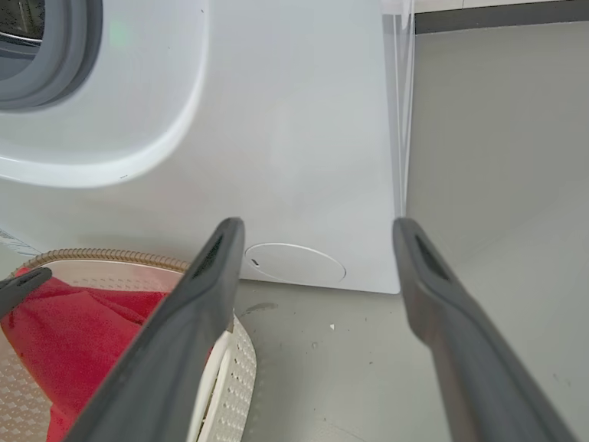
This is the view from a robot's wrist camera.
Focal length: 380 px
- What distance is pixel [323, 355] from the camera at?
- 0.456 m
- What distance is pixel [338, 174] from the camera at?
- 0.270 m
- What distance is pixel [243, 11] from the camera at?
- 0.178 m
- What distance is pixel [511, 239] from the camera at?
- 0.473 m
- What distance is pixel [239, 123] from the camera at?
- 0.245 m
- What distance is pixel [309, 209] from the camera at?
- 0.318 m
